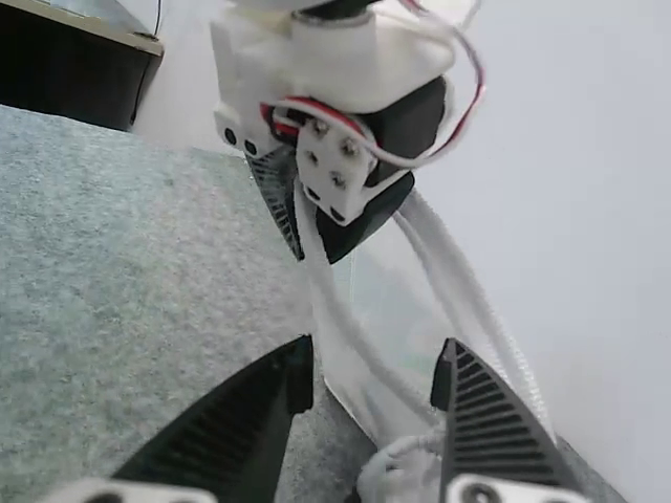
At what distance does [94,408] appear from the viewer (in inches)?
9.61

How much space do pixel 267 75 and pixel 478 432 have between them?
0.096 m

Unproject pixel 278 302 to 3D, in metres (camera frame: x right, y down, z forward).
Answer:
(-0.057, 0.042, 0.399)

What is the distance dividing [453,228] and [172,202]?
0.289 m

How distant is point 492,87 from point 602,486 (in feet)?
1.237

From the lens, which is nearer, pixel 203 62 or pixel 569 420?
pixel 569 420

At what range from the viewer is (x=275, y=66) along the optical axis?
119mm

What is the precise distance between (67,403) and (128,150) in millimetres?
343

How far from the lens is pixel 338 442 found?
297 millimetres

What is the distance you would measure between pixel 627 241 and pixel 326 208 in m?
0.348

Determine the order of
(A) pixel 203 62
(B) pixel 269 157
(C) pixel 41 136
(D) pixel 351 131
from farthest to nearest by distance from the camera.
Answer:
(A) pixel 203 62, (C) pixel 41 136, (B) pixel 269 157, (D) pixel 351 131

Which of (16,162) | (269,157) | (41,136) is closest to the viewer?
(269,157)

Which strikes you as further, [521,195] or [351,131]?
[521,195]

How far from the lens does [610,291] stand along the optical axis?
1.321 ft

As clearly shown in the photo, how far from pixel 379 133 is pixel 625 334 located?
0.368 metres

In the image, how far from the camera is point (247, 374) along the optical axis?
0.106 meters

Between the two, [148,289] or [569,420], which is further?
[569,420]

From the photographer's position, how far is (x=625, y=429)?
1.289 ft

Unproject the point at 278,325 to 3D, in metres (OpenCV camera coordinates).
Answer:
(-0.053, 0.057, 0.370)

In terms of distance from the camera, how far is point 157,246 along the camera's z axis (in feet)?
1.288

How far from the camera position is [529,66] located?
451 mm

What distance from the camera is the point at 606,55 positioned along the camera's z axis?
0.406 metres

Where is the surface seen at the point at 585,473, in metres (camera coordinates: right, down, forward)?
(0.202, 0.186, 0.399)
